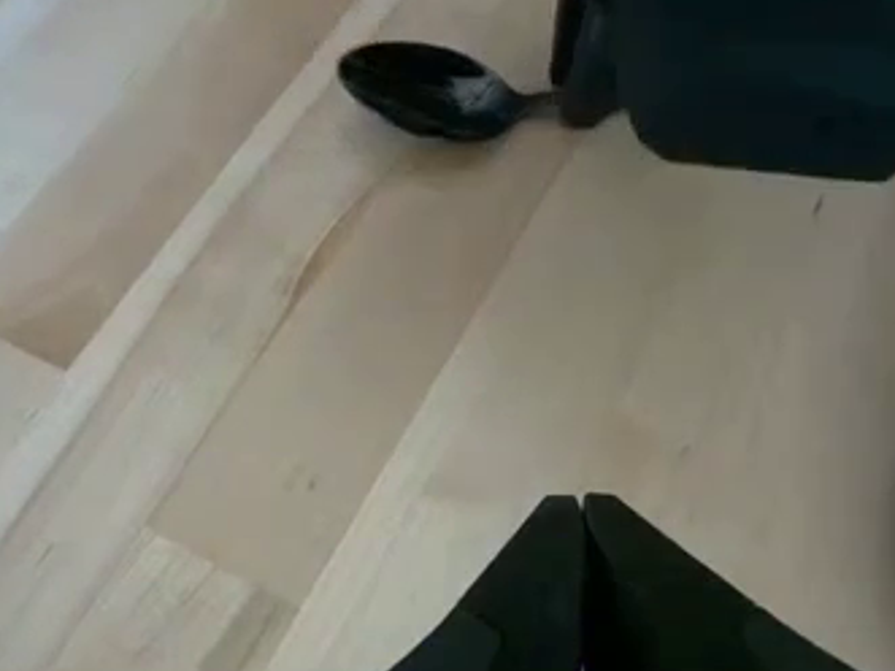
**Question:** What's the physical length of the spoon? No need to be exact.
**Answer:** 2 inches.

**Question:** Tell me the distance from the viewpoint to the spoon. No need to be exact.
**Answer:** 10 inches.

